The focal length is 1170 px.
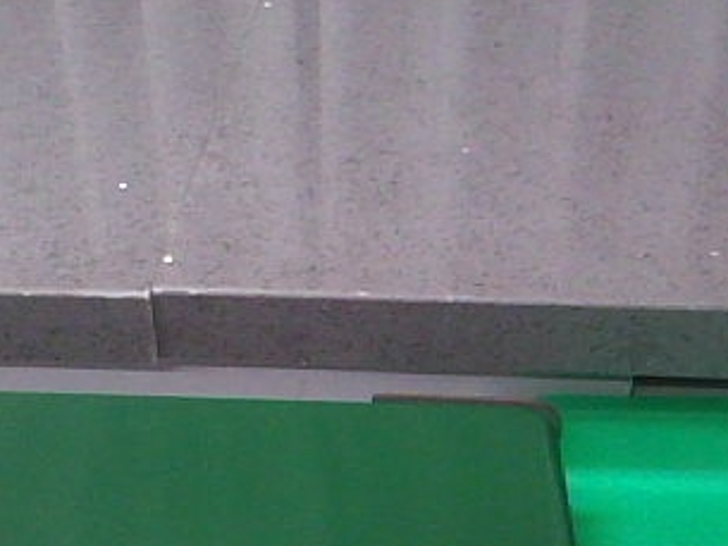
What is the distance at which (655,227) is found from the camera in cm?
59.3

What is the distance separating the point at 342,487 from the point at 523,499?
0.229 ft

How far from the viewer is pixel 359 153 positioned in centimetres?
67.1

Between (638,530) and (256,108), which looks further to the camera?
(256,108)

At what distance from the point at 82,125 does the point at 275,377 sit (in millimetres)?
237

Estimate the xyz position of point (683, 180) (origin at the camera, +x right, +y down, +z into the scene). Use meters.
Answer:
(0.173, -0.050, 0.644)

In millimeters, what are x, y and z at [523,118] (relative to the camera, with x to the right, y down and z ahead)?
(97, -94, 720)

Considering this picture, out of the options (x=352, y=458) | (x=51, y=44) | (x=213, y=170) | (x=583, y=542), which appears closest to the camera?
(x=352, y=458)

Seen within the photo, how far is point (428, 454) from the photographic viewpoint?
1.547 ft

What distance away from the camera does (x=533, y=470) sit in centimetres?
46.4

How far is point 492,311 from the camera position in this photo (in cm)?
53.1

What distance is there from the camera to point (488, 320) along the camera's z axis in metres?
0.534

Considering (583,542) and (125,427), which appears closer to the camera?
(125,427)

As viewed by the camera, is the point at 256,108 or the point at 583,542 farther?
the point at 256,108

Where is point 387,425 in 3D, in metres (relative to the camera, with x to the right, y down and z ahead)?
(0.010, 0.064, 0.487)

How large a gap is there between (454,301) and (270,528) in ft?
0.483

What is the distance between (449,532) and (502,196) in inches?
9.35

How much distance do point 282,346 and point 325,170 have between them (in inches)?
5.46

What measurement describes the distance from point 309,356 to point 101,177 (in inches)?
6.85

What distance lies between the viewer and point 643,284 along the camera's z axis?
54.2 centimetres

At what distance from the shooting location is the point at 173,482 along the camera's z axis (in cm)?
45.4

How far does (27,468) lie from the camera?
459 mm

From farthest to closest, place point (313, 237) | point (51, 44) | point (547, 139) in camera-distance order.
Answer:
point (51, 44), point (547, 139), point (313, 237)
